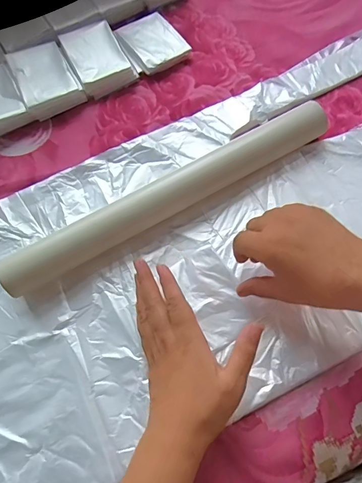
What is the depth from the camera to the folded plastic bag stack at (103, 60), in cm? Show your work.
Edge pixels: (82, 27), (115, 91)
Actual span across the view ≈ 8.9 cm
Apparent span = √((115 - 82)² + (91 - 27)²) = 72 px
Focal length ≈ 380 px
Distance = focal length · actual span / apparent span = 380 · 8.9 / 72 = 47.0 cm
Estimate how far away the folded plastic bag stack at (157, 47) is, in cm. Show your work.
Edge pixels: (129, 58), (177, 31)
Actual span across the view ≈ 7.0 cm
Apparent span = √((177 - 129)² + (58 - 31)²) = 55 px
Distance = focal length · actual span / apparent span = 380 · 7.0 / 55 = 48.4 cm
